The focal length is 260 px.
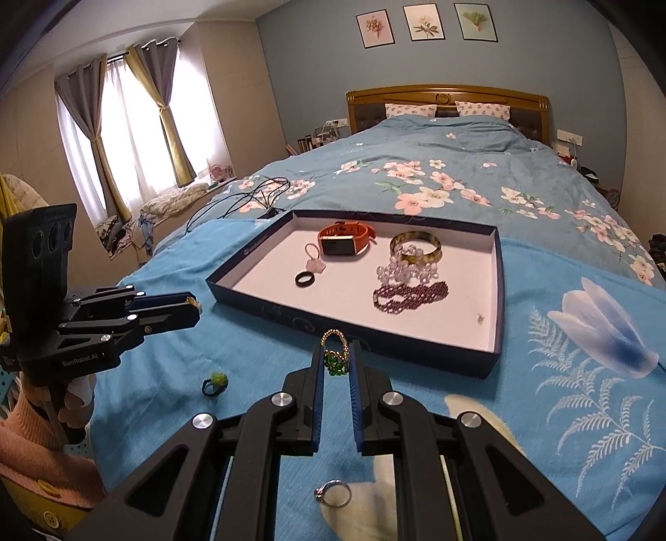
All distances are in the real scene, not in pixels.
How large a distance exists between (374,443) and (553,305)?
9.16 inches

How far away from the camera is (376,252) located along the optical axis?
30.0 centimetres

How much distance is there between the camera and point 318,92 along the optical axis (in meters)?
2.037

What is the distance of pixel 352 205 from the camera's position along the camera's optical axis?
553 millimetres

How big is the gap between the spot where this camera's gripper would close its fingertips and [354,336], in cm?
6.2

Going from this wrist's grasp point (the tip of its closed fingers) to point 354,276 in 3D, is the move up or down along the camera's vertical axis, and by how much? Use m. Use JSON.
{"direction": "up", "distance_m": 0.050}

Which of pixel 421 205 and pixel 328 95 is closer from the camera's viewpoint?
pixel 421 205

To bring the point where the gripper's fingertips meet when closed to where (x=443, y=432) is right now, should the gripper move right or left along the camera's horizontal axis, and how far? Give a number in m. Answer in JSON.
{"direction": "right", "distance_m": 0.033}

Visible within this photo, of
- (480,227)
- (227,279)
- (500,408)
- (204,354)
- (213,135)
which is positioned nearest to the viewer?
(500,408)

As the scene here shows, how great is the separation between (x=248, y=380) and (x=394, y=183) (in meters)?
0.560

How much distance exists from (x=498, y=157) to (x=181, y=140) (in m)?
2.606

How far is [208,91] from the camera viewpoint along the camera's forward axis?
166.2 cm

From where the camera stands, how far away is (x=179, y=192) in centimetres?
187.9

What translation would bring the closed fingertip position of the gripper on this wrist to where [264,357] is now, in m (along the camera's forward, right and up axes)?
(0.081, -0.061, -0.023)

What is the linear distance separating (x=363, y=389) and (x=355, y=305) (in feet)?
0.511

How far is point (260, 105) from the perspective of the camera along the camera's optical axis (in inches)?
85.40

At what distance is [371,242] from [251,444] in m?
0.288

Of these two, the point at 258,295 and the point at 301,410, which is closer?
the point at 301,410

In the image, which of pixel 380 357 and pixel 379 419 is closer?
pixel 379 419

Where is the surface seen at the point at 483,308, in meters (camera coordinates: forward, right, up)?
(0.202, 0.134, -0.019)

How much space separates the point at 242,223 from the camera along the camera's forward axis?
18.22 inches

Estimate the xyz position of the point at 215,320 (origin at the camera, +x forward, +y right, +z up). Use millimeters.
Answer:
(259, -130, -36)

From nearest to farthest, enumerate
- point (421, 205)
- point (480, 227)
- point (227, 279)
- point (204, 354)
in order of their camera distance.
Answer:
point (204, 354) → point (480, 227) → point (227, 279) → point (421, 205)

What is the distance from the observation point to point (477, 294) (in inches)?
8.56

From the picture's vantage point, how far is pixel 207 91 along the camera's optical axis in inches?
65.71

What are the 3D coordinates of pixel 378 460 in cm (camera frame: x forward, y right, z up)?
(13.0, 2.7, -10.6)

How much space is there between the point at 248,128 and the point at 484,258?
2.723m
